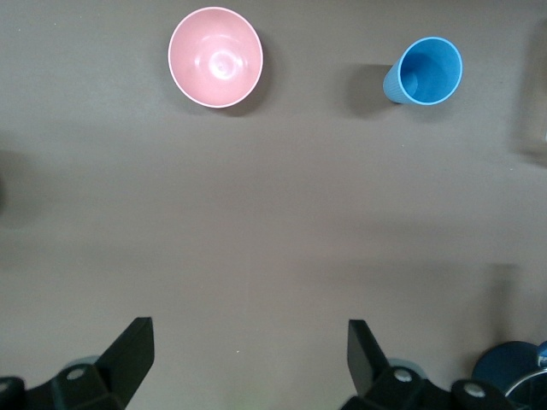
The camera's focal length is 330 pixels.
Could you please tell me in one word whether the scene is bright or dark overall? Bright
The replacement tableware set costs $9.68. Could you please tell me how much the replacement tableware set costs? $9.68
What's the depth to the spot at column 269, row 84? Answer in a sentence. It's 524 mm away.
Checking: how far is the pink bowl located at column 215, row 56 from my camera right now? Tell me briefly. 506 mm from the camera.
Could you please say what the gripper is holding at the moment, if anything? Nothing
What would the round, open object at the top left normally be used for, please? Holding food
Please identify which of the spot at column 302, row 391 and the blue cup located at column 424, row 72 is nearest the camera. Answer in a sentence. The blue cup located at column 424, row 72 is closer to the camera.
